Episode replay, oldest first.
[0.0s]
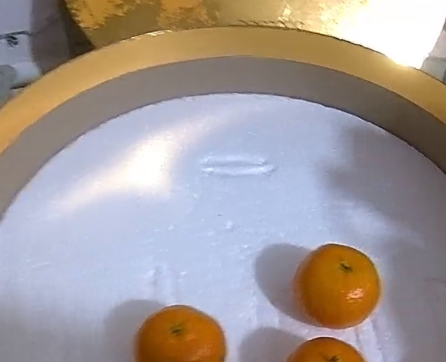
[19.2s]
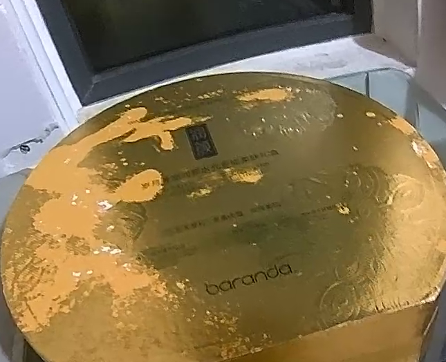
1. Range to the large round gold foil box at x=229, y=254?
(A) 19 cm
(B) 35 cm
B
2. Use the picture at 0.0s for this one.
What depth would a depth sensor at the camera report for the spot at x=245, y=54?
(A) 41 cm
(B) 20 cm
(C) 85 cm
A
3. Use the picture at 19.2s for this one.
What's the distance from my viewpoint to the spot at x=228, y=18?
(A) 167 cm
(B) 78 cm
B
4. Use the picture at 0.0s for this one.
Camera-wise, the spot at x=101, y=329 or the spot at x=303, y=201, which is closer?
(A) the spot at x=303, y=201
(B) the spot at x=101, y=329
B
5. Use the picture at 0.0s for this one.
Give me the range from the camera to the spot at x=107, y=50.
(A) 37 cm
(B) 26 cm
A
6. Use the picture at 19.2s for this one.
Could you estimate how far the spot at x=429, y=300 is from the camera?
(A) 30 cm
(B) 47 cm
A
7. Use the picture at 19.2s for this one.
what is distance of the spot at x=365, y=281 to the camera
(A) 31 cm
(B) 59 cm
A
